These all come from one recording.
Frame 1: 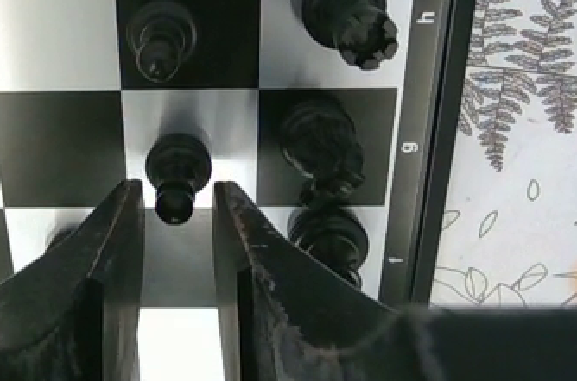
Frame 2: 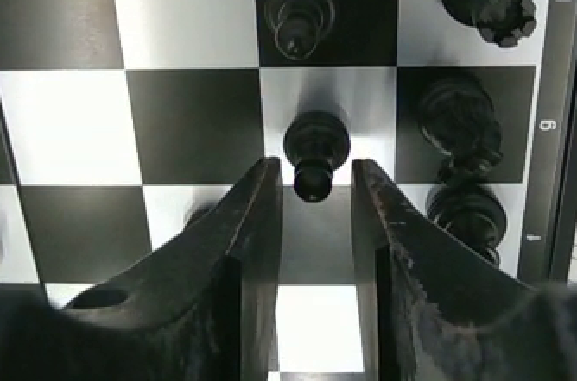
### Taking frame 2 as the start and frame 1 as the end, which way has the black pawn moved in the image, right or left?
left

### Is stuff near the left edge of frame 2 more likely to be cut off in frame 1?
yes

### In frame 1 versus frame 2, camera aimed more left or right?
right

